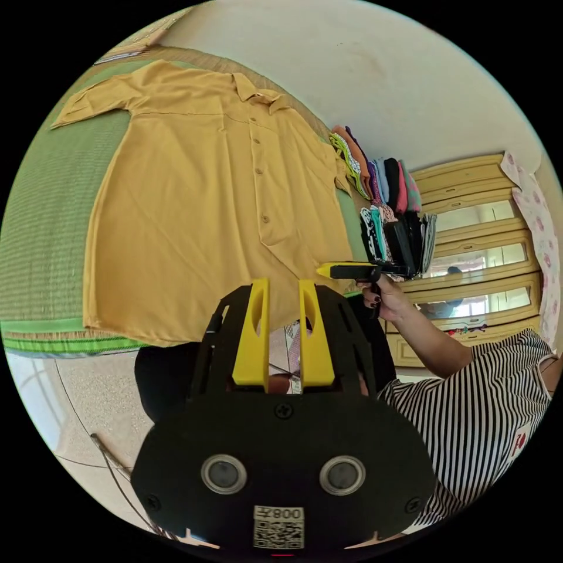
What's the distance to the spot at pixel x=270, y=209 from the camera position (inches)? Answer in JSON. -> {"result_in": 11.0}
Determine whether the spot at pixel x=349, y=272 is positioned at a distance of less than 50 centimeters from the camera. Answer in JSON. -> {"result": true}
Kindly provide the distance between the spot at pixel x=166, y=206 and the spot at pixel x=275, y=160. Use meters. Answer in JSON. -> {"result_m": 0.268}
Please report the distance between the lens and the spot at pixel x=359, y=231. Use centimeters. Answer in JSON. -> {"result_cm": 62.5}
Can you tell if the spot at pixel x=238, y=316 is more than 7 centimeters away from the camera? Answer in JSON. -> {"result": true}
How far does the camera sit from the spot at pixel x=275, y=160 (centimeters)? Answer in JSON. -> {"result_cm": 30.8}
